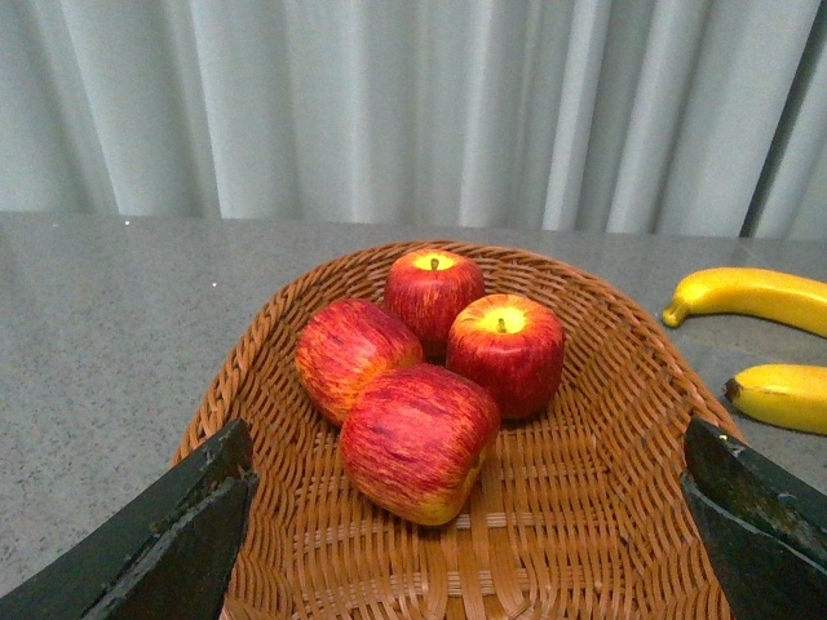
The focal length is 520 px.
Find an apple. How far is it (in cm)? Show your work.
Pixel: (418, 435)
Endpoints: (381, 507), (450, 374)
Size in pixels = sqrt((450 - 381)^2 + (507 - 374)^2) = 150 px
True size: about 6.6 cm
Distance = focal length * true size / size in pixels = 520 * 6.6 / 150 = 22.9 cm
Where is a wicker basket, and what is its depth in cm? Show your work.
Pixel: (575, 528)
Endpoints: (186, 430), (737, 429)
Size in pixels = sqrt((737 - 186)^2 + (430 - 429)^2) = 551 px
True size: about 24.0 cm
Distance = focal length * true size / size in pixels = 520 * 24.0 / 551 = 22.6 cm
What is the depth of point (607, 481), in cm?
27.1
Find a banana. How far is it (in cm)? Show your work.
Pixel: (782, 394)
Endpoints: (775, 364), (775, 425)
Size in pixels = 425 - 364 = 61 px
True size: about 3.8 cm
Distance = focal length * true size / size in pixels = 520 * 3.8 / 61 = 32.4 cm
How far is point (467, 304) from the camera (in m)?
0.325
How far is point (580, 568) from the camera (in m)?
0.227
